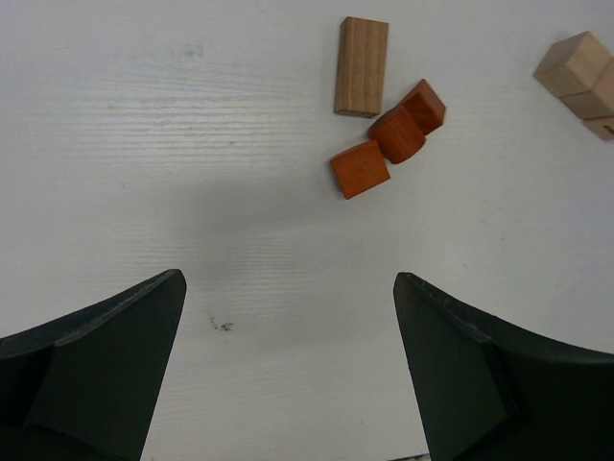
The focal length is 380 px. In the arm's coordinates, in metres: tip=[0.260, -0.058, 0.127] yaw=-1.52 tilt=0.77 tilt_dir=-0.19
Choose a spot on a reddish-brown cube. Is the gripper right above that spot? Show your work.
Reddish-brown cube: at (359, 167)
Where the gripper would land: (257, 236)
Gap right in the image ≈ 0.067 m
Gap up in the image ≈ 0.049 m
Image right, in the arm's axes = (cos(yaw), sin(yaw)) = (cos(-1.52), sin(-1.52)) = (0.051, -0.999)
Image up, in the arm's axes = (-sin(yaw), cos(yaw)) = (0.999, 0.051)
Move = gap right * image right + gap up * image up = 0.067 * (0.051, -0.999) + 0.049 * (0.999, 0.051) = (0.052, -0.064) m
Goal = tip + move = (0.260, -0.058) + (0.052, -0.064) = (0.312, -0.122) m
Distance to move = sqrt(0.052^2 + (-0.064)^2) = 0.082 m
Lined up (within 0.02 m)? 0.082 >= 0.02, so no
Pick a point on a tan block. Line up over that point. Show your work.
Tan block: at (574, 62)
Where the gripper would land: (257, 236)
Gap right in the image ≈ 0.221 m
Gap up in the image ≈ 0.123 m
Image right, in the arm's axes = (cos(yaw), sin(yaw)) = (cos(-1.52), sin(-1.52)) = (0.051, -0.999)
Image up, in the arm's axes = (-sin(yaw), cos(yaw)) = (0.999, 0.051)
Move = gap right * image right + gap up * image up = 0.221 * (0.051, -0.999) + 0.123 * (0.999, 0.051) = (0.134, -0.215) m
Goal = tip + move = (0.260, -0.058) + (0.134, -0.215) = (0.394, -0.273) m
Distance to move = sqrt(0.134^2 + (-0.215)^2) = 0.253 m
Lined up before the move (within 0.02 m)? 0.253 >= 0.02, so no
